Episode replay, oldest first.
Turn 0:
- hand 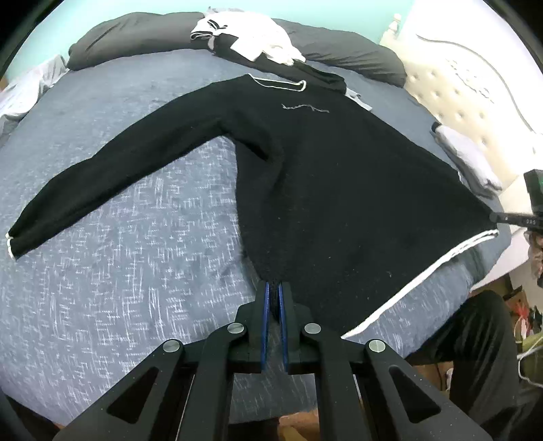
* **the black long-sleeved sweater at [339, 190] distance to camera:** 30.1 cm.
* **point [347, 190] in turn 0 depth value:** 30.7 cm.
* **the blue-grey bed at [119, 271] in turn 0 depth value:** 17.4 cm.
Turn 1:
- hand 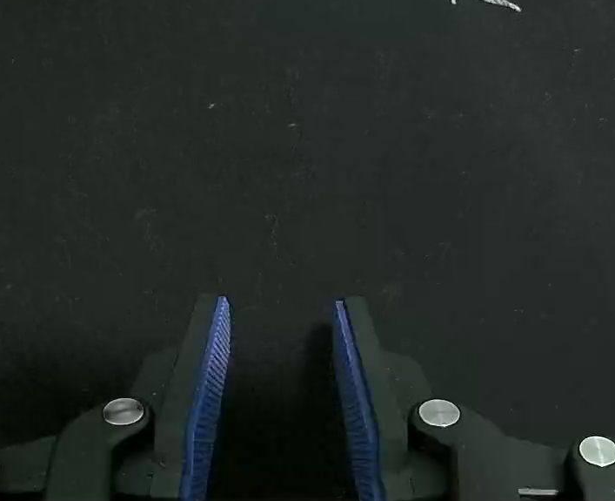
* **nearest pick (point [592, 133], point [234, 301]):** Point [234, 301].
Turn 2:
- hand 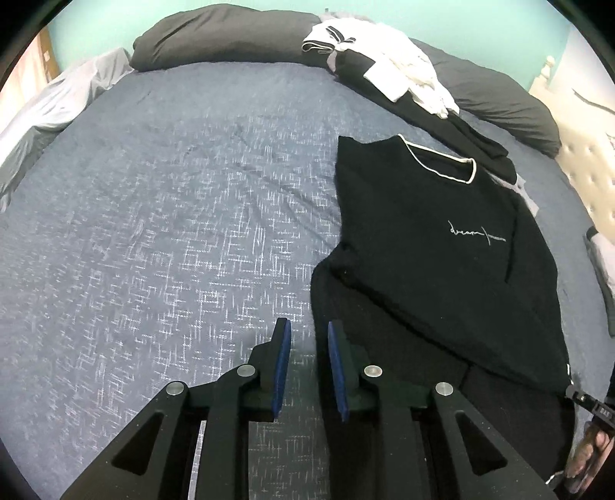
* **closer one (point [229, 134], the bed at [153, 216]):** The bed at [153, 216].
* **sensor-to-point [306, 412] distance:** 16.2 cm.
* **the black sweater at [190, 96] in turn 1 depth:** 14.7 cm.
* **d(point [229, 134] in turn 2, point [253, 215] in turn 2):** 17.0 cm.
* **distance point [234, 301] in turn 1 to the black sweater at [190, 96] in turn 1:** 6.1 cm.
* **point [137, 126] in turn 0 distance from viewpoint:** 26.3 cm.
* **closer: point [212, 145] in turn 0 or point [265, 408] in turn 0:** Point [265, 408] in turn 0.
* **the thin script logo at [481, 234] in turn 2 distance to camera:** 27.0 cm.
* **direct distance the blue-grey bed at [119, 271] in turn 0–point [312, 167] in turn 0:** 29.8 cm.
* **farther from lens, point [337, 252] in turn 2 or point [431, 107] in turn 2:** Point [431, 107] in turn 2.
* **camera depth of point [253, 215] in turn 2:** 23.8 cm.
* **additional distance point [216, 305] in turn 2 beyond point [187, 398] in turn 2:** 12.7 cm.
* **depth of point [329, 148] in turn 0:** 35.7 cm.
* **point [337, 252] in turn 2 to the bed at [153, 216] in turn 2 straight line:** 20.3 cm.
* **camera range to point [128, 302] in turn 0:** 16.1 cm.
